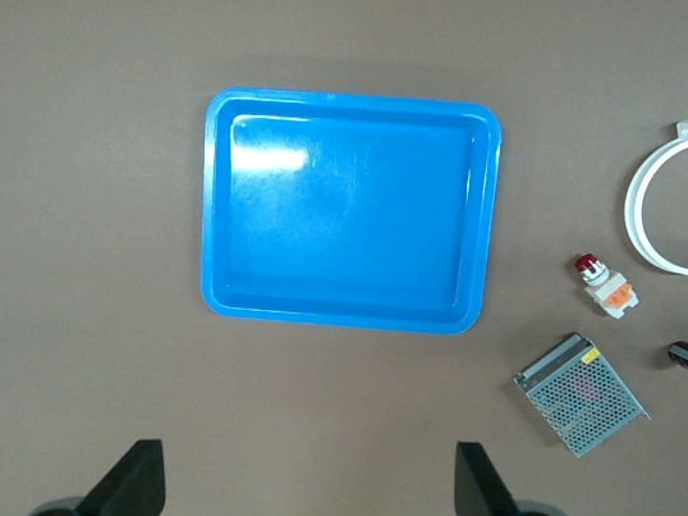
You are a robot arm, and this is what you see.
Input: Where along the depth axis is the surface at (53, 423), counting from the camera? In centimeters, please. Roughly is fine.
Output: 65 centimeters or so.
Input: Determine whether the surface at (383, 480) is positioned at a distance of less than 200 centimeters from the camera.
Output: yes
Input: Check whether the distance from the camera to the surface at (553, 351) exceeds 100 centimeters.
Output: no
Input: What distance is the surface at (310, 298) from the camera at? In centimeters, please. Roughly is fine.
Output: Depth: 62 centimeters.
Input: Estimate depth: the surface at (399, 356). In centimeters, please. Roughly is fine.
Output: Looks like 62 centimeters.
